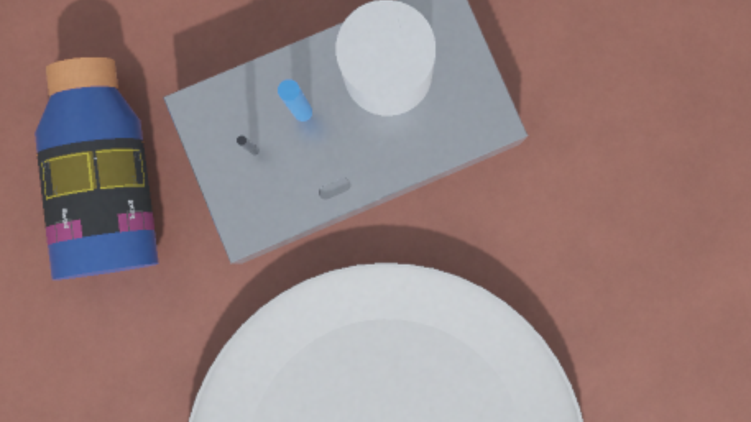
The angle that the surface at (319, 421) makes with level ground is 0 deg.
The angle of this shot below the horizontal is 87 deg.
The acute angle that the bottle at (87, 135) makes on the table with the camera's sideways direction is 81 deg.
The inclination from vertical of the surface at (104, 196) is 68 deg.
